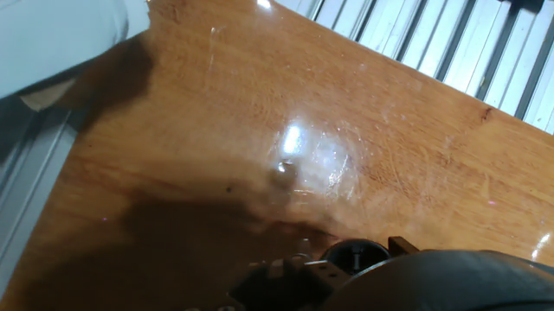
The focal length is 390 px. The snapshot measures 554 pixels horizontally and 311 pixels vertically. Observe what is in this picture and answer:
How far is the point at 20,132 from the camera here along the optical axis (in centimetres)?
34.2

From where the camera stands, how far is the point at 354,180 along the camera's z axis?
367mm

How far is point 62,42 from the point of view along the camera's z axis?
0.198 metres

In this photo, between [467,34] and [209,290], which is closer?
[209,290]

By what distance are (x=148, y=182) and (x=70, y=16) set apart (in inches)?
7.12

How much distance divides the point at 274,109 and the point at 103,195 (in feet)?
0.559

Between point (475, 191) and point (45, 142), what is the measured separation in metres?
0.397

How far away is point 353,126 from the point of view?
0.369m

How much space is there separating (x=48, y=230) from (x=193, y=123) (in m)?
0.155

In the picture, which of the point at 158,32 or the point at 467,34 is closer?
the point at 158,32

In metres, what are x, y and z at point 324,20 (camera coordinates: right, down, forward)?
(0.039, -0.130, 0.373)

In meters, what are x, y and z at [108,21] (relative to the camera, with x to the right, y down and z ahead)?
(-0.085, -0.067, 0.192)

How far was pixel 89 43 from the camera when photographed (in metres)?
0.195

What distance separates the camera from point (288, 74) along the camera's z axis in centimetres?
36.5

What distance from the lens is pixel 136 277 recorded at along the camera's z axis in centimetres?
34.6

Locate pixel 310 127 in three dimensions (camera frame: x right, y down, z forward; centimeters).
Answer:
(2.6, -2.8, 36.5)

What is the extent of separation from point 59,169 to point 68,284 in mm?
100

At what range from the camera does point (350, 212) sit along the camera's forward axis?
36.6cm

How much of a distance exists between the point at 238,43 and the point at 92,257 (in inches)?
9.07

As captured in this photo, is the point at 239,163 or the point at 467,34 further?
the point at 467,34

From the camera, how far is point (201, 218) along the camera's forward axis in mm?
353
